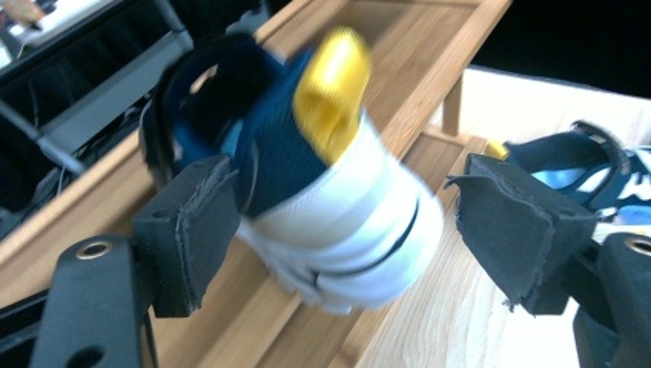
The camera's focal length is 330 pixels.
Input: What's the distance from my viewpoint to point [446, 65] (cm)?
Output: Point [446, 65] sits about 25.7cm away.
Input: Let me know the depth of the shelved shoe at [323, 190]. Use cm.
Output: The depth is 10.0cm.
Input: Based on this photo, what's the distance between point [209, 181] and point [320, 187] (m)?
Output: Looks like 0.032m.
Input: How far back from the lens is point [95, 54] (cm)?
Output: 138.7cm or so.
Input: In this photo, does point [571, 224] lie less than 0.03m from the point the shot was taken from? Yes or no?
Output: no
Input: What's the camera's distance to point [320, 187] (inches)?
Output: 3.9in.
